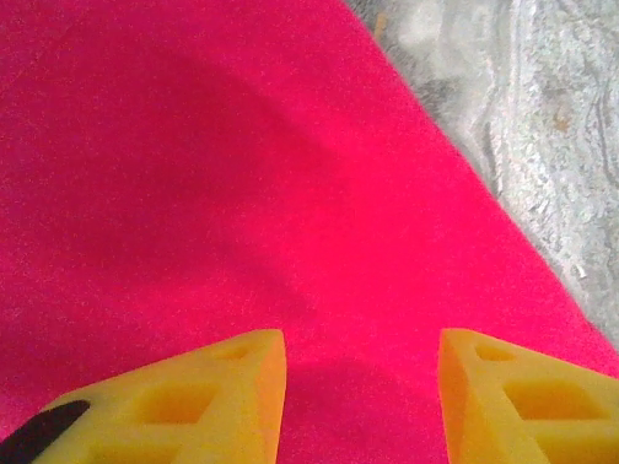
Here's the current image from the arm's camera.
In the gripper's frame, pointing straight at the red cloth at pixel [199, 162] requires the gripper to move up.
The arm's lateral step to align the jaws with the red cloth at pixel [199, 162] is 1.6 inches left.
